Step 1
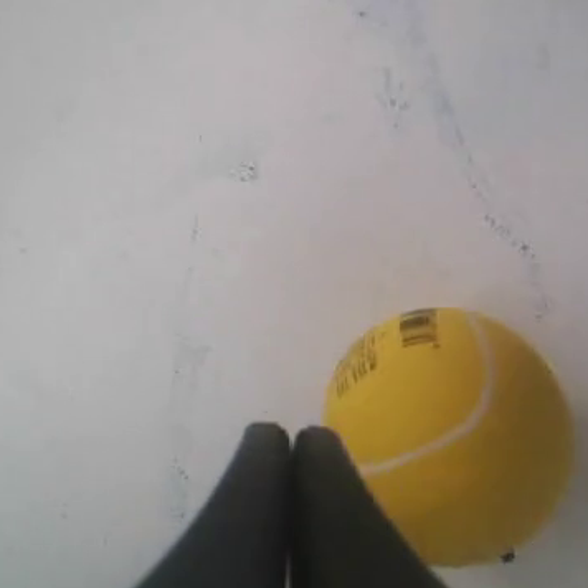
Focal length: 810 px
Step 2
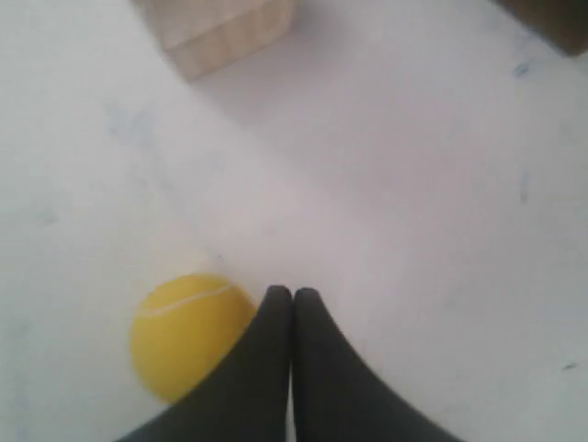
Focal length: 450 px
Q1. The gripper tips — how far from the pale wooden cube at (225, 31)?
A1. ~0.116 metres

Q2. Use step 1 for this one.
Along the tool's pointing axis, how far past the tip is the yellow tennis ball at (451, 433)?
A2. ~0.037 metres

